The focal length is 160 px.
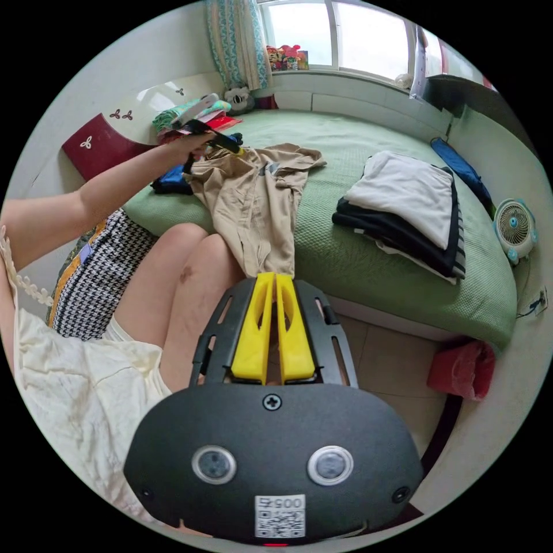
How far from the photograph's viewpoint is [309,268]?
1.308 feet

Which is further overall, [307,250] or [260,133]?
[260,133]

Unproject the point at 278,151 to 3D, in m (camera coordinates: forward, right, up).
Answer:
(0.551, -0.002, 0.531)

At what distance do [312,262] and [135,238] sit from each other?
91.5cm

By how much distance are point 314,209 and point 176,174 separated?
0.618m

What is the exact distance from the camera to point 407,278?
31.5 centimetres

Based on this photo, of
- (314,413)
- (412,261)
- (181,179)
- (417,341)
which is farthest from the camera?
(417,341)

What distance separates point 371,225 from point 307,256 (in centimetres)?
16.5

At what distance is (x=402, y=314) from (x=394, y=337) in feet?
1.513

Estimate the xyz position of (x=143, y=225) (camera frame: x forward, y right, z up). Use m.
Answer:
(0.582, -0.643, 0.257)

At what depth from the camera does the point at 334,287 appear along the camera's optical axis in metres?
0.400

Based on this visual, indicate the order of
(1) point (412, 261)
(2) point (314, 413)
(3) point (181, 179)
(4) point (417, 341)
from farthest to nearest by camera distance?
(4) point (417, 341) > (3) point (181, 179) > (1) point (412, 261) > (2) point (314, 413)

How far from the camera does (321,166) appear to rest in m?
0.495

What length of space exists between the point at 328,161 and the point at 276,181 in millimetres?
248

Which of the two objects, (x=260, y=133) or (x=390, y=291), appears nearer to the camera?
(x=390, y=291)

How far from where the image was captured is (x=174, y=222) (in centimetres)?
50.7

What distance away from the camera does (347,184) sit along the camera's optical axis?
43.0 cm

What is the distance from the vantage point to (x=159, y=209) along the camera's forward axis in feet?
1.737

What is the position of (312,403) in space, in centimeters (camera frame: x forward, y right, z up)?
(4.4, 1.1, -4.1)

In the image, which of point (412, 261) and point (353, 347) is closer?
point (412, 261)

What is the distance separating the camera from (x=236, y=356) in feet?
0.214

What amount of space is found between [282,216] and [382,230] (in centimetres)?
23.5

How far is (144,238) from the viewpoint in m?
0.689
